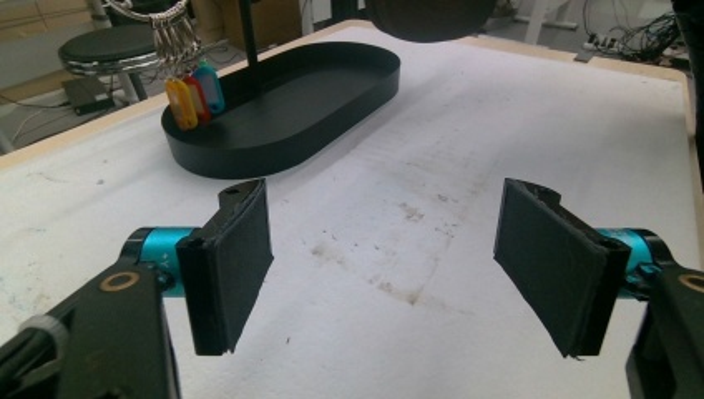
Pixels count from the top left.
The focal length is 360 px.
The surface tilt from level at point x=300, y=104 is 0 deg.
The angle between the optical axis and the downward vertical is 50 deg.
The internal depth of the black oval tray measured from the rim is 1.1 inches.
